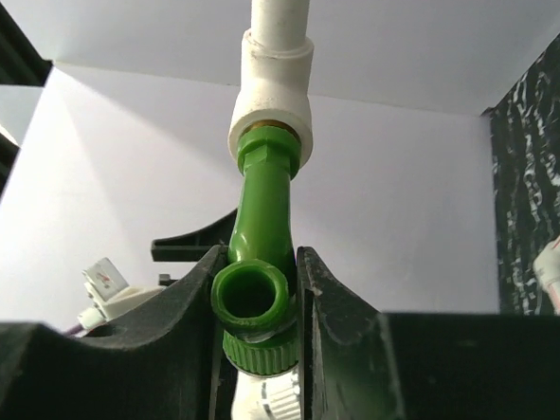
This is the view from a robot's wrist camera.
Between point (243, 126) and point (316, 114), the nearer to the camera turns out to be point (243, 126).
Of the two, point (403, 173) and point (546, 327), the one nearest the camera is point (546, 327).
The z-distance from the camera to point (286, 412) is 21 cm.
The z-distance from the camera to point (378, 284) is 75 cm.
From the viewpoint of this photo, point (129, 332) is 7 cm away.
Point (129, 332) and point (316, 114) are 83 cm apart.
